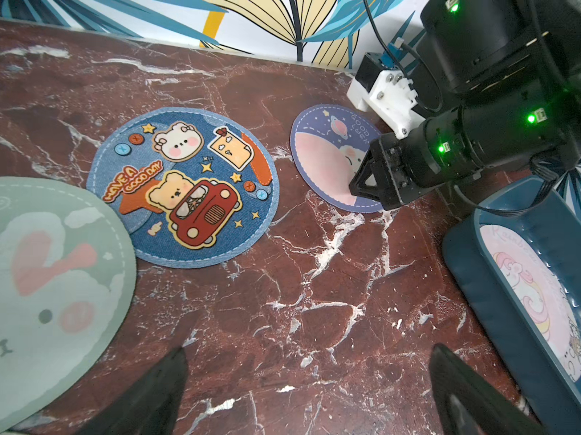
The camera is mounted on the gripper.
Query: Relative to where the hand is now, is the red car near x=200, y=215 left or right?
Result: Left.
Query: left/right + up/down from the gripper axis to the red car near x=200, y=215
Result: Left 10.8 cm / down 2.3 cm.
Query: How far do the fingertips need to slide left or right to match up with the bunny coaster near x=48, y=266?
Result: Left 20.3 cm.
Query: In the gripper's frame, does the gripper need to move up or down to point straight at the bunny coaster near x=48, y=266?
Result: Down.
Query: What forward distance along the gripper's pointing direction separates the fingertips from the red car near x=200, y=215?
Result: Roughly 16.0 cm.
